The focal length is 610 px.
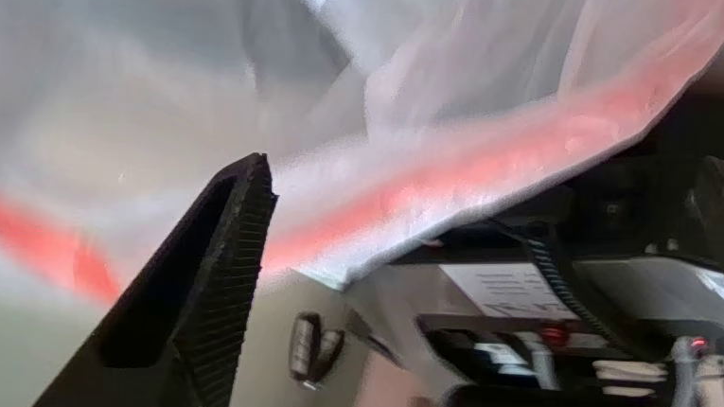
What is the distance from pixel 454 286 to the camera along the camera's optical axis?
1.525ft

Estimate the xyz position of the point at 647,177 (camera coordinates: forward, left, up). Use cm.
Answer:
(37.4, -18.4, 1.7)

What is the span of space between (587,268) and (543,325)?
106 millimetres

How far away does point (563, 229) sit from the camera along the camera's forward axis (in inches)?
14.95

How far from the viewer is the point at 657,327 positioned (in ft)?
1.367

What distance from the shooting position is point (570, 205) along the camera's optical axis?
0.389 metres

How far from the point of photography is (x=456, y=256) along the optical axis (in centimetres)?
43.2

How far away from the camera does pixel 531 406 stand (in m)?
0.464

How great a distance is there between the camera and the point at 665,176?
0.369 metres

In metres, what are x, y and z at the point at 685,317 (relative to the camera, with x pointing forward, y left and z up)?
(0.394, -0.222, -0.078)

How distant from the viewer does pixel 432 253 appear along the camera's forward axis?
44.9 cm

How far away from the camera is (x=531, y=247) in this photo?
1.230ft

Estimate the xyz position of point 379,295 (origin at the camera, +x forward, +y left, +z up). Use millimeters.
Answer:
(529, -15, -79)
